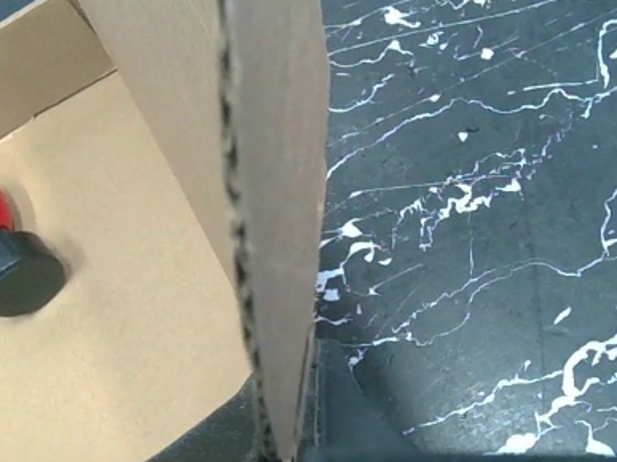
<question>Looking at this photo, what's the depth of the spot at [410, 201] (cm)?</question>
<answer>34.3</answer>
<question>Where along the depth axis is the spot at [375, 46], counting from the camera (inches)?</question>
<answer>14.9</answer>
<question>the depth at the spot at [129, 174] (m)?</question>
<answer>0.384</answer>
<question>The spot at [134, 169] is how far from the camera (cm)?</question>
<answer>38.4</answer>
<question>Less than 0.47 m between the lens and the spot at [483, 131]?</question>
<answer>Yes</answer>
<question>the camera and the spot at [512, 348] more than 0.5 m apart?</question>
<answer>No</answer>
